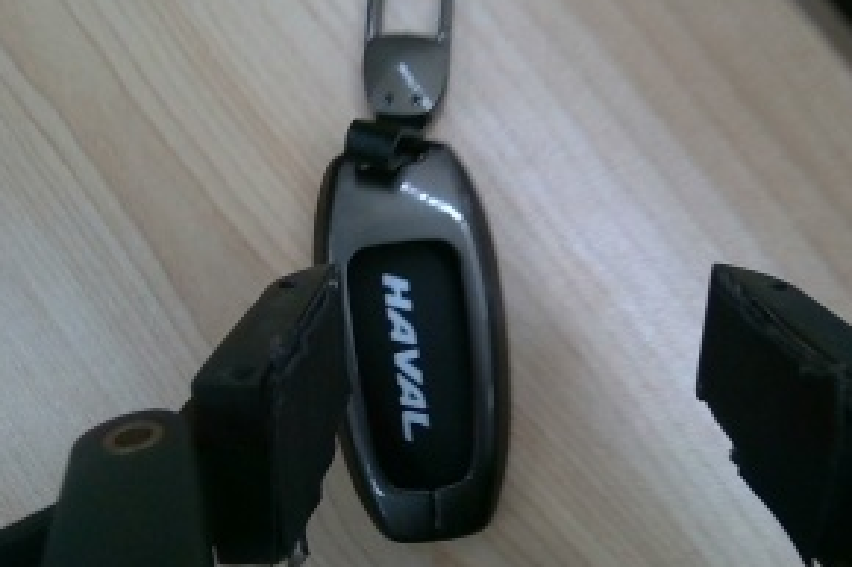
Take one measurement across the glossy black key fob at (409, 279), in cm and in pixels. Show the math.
Actual span ≈ 9.2 cm
Endpoints: (391, 129), (442, 540)
Span in the image = √((442 - 391)² + (540 - 129)²) = 414 px
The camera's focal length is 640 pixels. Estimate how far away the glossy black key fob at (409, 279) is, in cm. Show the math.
Depth = focal length · actual span / span in the image = 640 · 9.2 / 414 = 14.2 cm
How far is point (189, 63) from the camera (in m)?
0.162
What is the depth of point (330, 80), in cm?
16.2
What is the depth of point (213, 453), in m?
0.068
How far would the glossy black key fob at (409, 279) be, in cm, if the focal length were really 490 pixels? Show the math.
Depth = focal length · actual span / span in the image = 490 · 9.2 / 414 = 10.9 cm
